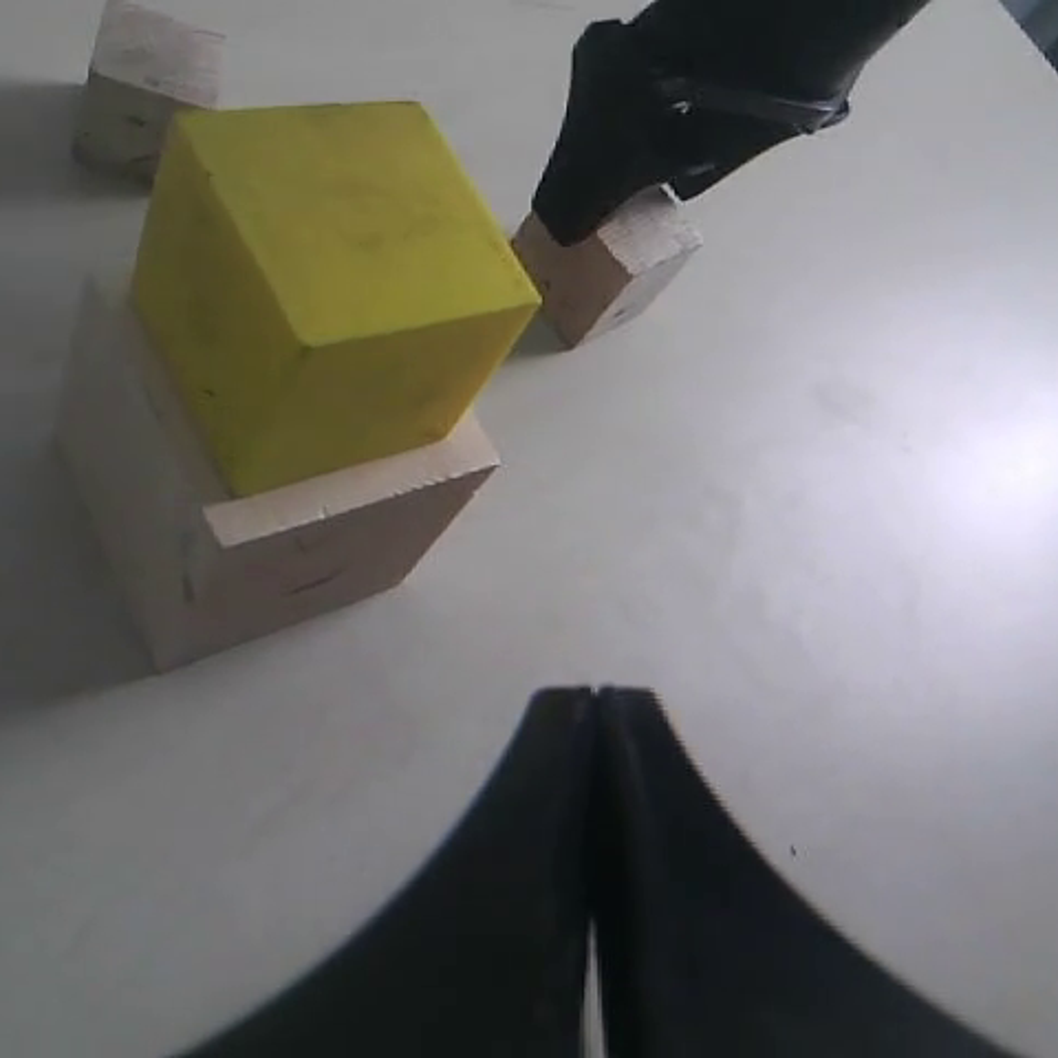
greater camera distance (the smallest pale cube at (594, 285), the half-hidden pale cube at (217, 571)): the smallest pale cube
